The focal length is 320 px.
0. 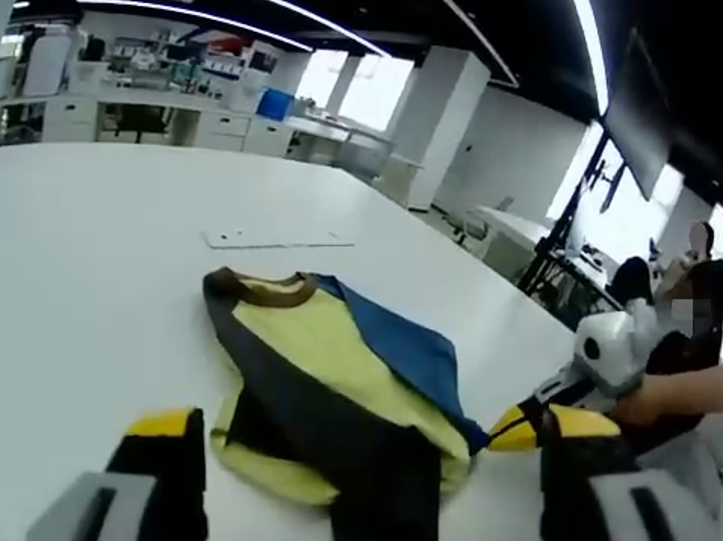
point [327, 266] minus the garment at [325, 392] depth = 0.3 m
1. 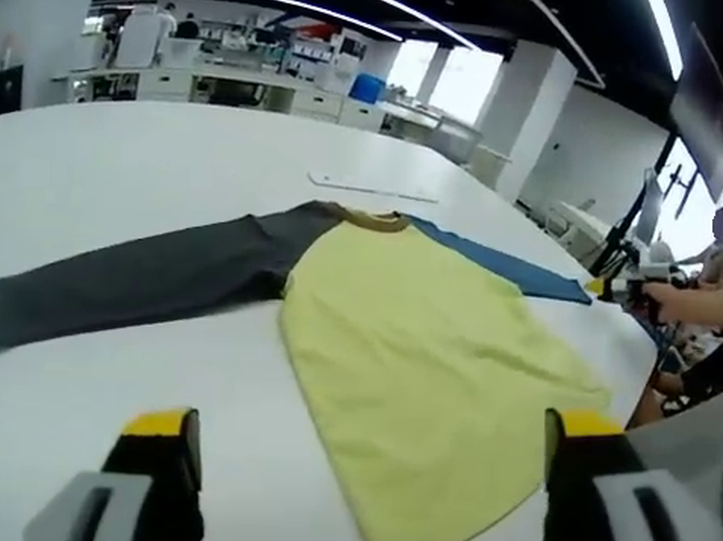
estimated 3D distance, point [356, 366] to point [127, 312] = 0.2 m
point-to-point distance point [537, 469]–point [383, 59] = 7.8 m
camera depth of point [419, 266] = 0.4 m
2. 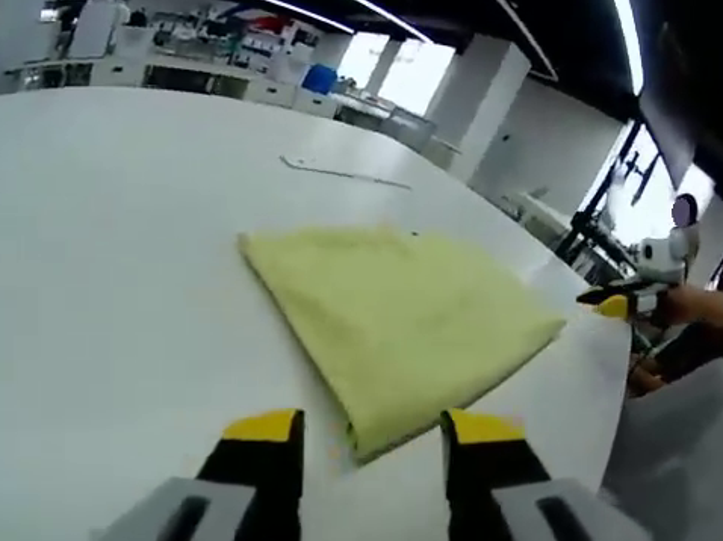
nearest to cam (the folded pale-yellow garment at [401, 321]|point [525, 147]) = The folded pale-yellow garment at [401, 321]
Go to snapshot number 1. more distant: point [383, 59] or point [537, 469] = Point [383, 59]
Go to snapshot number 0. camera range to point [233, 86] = 2.1 m
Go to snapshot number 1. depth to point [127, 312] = 0.2 m
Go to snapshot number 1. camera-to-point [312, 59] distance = 5.3 m
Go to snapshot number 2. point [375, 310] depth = 0.3 m
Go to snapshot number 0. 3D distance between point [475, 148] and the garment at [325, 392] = 5.6 m
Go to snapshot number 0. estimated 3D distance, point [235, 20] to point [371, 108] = 3.6 m
